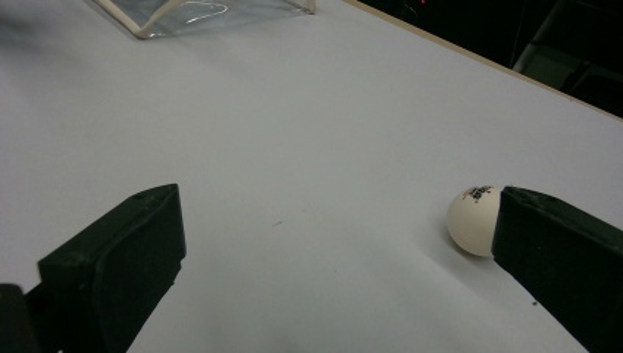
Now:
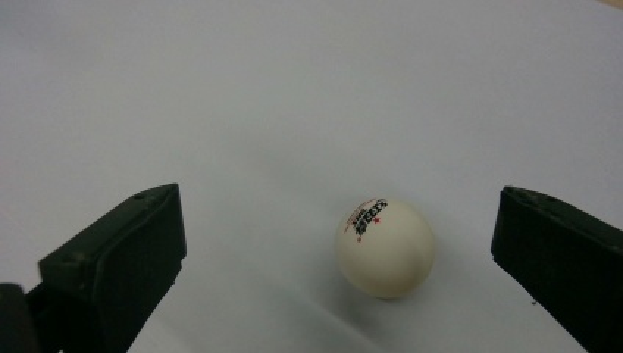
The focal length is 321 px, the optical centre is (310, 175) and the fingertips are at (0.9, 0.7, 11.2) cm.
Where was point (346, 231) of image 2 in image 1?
[464, 199]
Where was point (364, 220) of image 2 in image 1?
[479, 192]
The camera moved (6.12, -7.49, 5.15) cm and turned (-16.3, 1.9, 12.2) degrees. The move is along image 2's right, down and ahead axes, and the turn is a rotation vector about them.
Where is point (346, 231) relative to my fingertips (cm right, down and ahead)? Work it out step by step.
Match in image 1: (464, 199)
Lens distortion: small
Corrected for the turn = (464, 199) rotated by (16.3, -1.9, -12.2) degrees = (448, 75)
Disparity in y = 75 - 231 = -156 px
Pixels from centre = 75 - 175 = -100 px
Depth = (focal length * move down - pixels from centre * move ahead) / disparity = (321 * (-7.49) - (-100) * 5.15) / (-156) = (-2404.29 - (-515)) / (-156) = -1889.29 / (-156) = 12.1 cm
Right of the camera = (x - centre x) * depth / focal length = (346 - 310) * 12.1 / 321 = 1.4 cm
Down from the camera = (y - centre y) * depth / focal length = (231 - 175) * 12.1 / 321 = 2.1 cm
Offset = (right, down, depth) - fingertips = (1.4, 2.1, 12.1) - (0.9, 0.7, 11.2) = (0.5, 1.4, 0.9) cm
Between the fingers? maybe
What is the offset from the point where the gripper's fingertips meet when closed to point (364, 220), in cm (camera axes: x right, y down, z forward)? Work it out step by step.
Match in image 1: (479, 192)
Lens distortion: small
Corrected for the turn = (479, 192) rotated by (16.3, -1.9, -12.2) degrees = (462, 64)
Disparity in y = 64 - 220 = -156 px
Pixels from centre = 64 - 175 = -111 px
Depth = (focal length * move down - pixels from centre * move ahead) / disparity = (321 * (-7.49) - (-111) * 5.15) / (-156) = (-2404.29 - (-571.65)) / (-156) = -1832.64 / (-156) = 11.7 cm
Right of the camera = (x - centre x) * depth / focal length = (364 - 310) * 11.7 / 321 = 2.0 cm
Down from the camera = (y - centre y) * depth / focal length = (220 - 175) * 11.7 / 321 = 1.6 cm
Offset = (right, down, depth) - fingertips = (2.0, 1.6, 11.7) - (0.9, 0.7, 11.2) = (1.1, 0.9, 0.5) cm
Between the fingers? maybe
